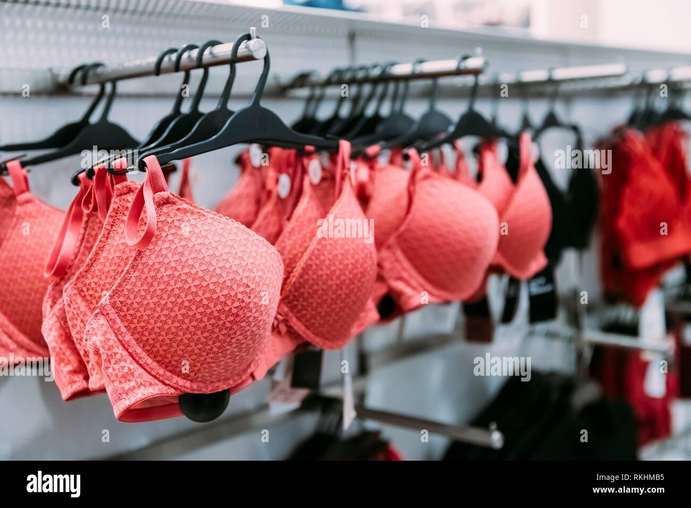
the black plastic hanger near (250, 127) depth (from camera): 38.1 in
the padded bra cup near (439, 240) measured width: 6.0 in
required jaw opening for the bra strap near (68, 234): 0.7 in
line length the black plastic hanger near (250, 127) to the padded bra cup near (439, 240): 11.4 in
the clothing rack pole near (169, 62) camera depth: 39.6 in
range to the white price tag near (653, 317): 72.2 in
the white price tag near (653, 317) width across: 1.9 in
